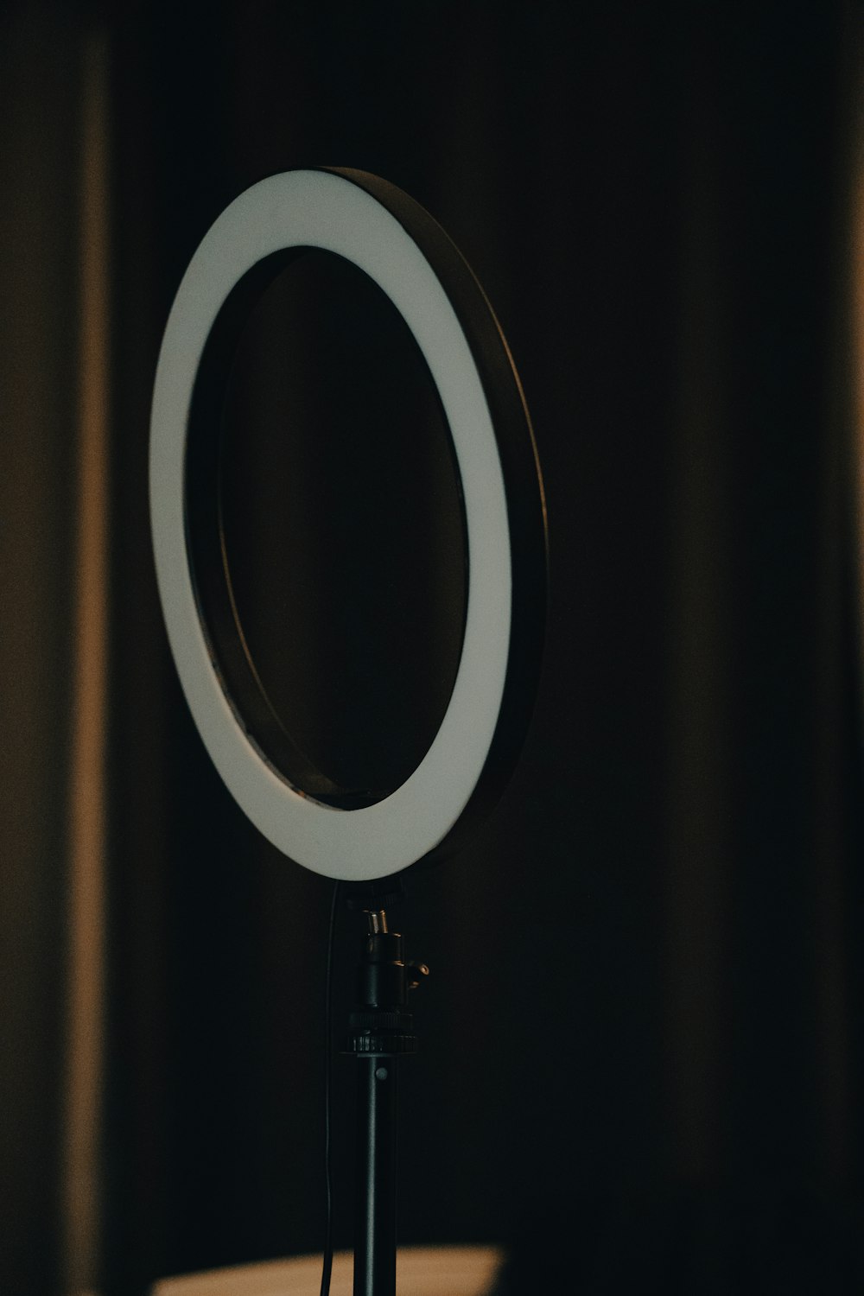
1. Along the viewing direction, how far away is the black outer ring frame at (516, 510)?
64.4 cm
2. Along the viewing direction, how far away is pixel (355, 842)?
68.9 cm
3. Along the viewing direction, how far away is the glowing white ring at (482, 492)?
65.1 cm
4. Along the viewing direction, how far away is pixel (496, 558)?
64.6 cm
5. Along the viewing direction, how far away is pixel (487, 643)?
64.7 cm
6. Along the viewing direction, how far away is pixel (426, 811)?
65.9 cm
